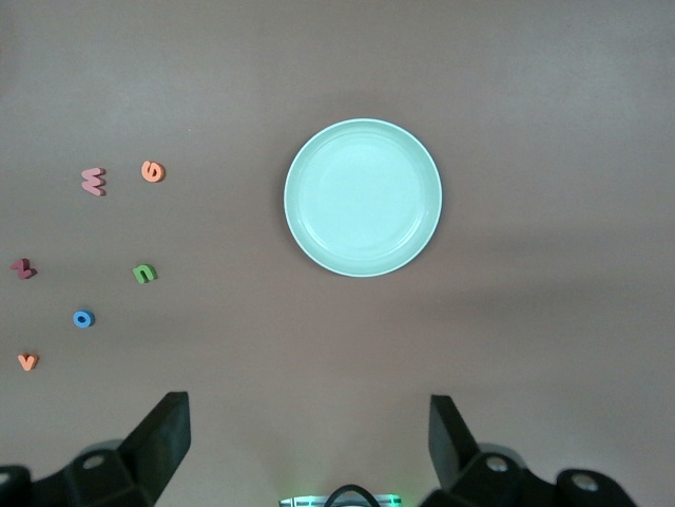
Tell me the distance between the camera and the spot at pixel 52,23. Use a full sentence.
Relative to the camera, the spot at pixel 52,23 sits at a depth of 49 centimeters.

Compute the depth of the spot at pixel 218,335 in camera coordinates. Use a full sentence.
From the lens, the spot at pixel 218,335 is about 59 centimeters away.

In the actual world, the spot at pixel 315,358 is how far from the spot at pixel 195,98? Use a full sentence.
The straight-line distance between the spot at pixel 315,358 and the spot at pixel 195,98 is 39 centimeters.

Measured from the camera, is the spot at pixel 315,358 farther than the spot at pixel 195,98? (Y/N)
Y

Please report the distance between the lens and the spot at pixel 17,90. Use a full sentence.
Seen from the camera, the spot at pixel 17,90 lies at a depth of 51 centimeters.

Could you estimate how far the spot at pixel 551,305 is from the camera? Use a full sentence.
The distance from the camera to the spot at pixel 551,305 is 57 centimeters.

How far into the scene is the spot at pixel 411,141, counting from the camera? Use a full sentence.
From the look of it, the spot at pixel 411,141 is 50 centimeters from the camera.

